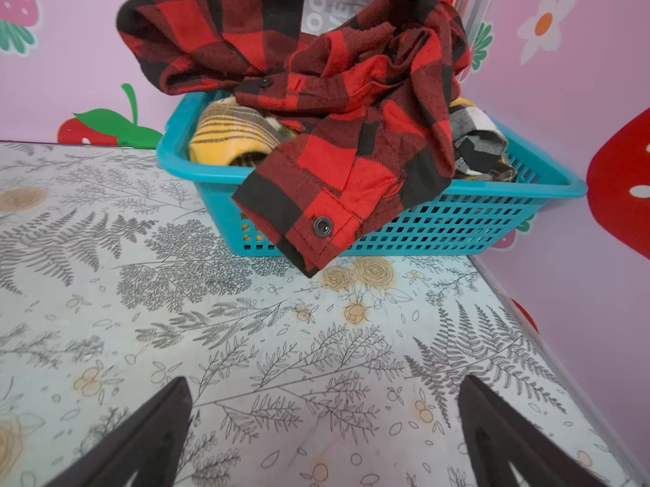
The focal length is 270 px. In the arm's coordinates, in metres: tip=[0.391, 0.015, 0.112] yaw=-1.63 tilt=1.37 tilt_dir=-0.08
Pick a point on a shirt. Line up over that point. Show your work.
Shirt: pixel (362, 87)
Where the gripper would land: (299, 476)
Gap right in the image ≈ 0.025 m
Gap up in the image ≈ 0.195 m
Image right, in the arm's axes = (cos(yaw), sin(yaw)) = (cos(-1.63), sin(-1.63)) = (-0.059, -0.998)
Image up, in the arm's axes = (-sin(yaw), cos(yaw)) = (0.998, -0.059)
Move = gap right × image right + gap up × image up = 0.025 × (-0.059, -0.998) + 0.195 × (0.998, -0.059) = (0.193, -0.036) m
Target = tip + move = (0.391, 0.015) + (0.193, -0.036) = (0.584, -0.021) m
Distance to move = √(0.193² + (-0.036)²) = 0.196 m
Lined up before moving (within 0.02 m)? 0.196 ≥ 0.02, so no
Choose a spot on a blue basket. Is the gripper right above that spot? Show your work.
Blue basket: pixel (455, 225)
Where the gripper would land: (299, 476)
Gap right in the image ≈ 0.133 m
Gap up in the image ≈ 0.168 m
Image right, in the arm's axes = (cos(yaw), sin(yaw)) = (cos(-1.63), sin(-1.63)) = (-0.059, -0.998)
Image up, in the arm's axes = (-sin(yaw), cos(yaw)) = (0.998, -0.059)
Move = gap right × image right + gap up × image up = 0.133 × (-0.059, -0.998) + 0.168 × (0.998, -0.059) = (0.160, -0.143) m
Target = tip + move = (0.391, 0.015) + (0.160, -0.143) = (0.551, -0.128) m
Distance to move = √(0.160² + (-0.143)²) = 0.215 m
Lined up (within 0.02 m)? 0.215 ≥ 0.02, so no
